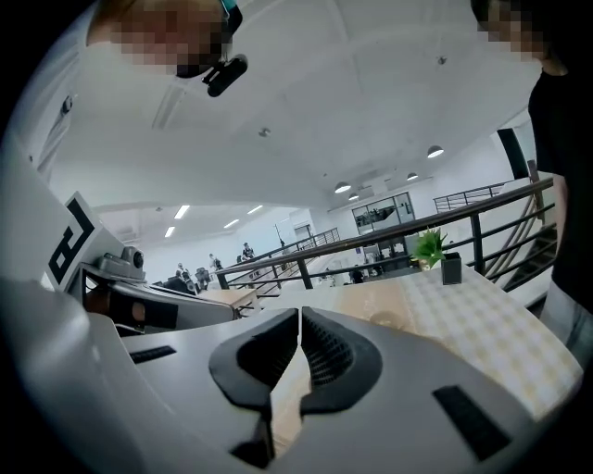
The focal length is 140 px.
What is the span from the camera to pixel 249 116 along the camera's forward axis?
5.071 feet

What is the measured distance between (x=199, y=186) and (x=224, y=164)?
537mm

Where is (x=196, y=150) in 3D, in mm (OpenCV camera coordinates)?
(-1467, -1230, 1517)

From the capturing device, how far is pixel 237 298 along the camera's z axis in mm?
1196

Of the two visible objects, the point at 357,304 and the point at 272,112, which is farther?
the point at 272,112

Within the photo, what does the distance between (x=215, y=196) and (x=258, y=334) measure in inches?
101.65

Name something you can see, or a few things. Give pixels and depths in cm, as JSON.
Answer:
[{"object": "bowl", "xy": [385, 319], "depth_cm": 42.4}]

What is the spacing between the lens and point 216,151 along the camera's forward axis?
5.706 feet

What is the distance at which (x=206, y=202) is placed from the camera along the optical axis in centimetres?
200.2

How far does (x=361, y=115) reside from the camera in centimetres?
191.1

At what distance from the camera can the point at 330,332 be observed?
70 millimetres

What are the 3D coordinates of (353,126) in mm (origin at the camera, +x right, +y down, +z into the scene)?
(1008, -2123, 2163)

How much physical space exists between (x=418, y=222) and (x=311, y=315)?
89.6 cm

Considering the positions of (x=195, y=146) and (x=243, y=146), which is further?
(x=243, y=146)

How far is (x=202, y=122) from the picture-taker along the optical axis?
1.309 meters

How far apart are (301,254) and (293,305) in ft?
1.223

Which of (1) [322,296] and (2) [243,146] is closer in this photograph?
(1) [322,296]

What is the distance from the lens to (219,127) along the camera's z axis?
1.502 m
